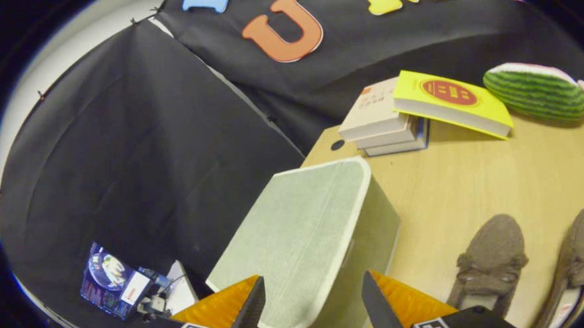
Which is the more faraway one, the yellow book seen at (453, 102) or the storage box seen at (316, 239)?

yellow book

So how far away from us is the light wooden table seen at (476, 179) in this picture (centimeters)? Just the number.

27.8

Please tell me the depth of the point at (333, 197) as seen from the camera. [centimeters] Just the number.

24.2

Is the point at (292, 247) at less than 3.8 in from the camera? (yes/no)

no

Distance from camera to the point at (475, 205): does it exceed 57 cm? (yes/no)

no

